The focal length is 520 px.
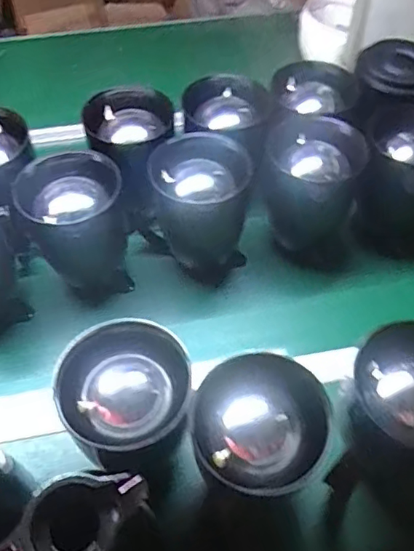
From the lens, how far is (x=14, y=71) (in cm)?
106.1

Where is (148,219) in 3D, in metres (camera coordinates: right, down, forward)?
(-0.092, -0.088, 0.817)

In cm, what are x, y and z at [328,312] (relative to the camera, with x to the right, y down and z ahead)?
(17.7, 5.4, 76.0)

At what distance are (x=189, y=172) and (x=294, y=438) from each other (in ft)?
1.196

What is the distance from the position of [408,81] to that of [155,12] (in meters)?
0.884

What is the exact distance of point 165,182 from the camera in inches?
26.68

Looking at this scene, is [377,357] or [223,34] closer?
[377,357]

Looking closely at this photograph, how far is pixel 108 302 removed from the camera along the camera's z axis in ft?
2.500

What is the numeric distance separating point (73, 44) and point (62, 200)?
490 mm

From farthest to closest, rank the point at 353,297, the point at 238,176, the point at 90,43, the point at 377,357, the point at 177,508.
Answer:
the point at 90,43 → the point at 353,297 → the point at 238,176 → the point at 177,508 → the point at 377,357

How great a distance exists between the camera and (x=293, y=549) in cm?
57.3

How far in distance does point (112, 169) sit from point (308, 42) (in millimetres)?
552

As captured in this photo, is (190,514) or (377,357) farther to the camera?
(190,514)

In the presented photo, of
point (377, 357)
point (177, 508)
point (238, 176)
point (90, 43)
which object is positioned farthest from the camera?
point (90, 43)

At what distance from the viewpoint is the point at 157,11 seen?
1.407m

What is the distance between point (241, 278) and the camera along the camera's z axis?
78.9 cm

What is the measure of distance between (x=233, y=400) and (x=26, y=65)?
855 millimetres

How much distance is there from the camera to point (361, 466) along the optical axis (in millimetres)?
599

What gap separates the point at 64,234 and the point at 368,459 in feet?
1.707

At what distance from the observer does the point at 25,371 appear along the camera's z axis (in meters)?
0.704

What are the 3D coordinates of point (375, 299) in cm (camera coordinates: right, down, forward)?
(24.8, 3.6, 77.2)

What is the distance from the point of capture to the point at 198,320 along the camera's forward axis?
2.480 feet

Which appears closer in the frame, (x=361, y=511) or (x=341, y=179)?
(x=361, y=511)
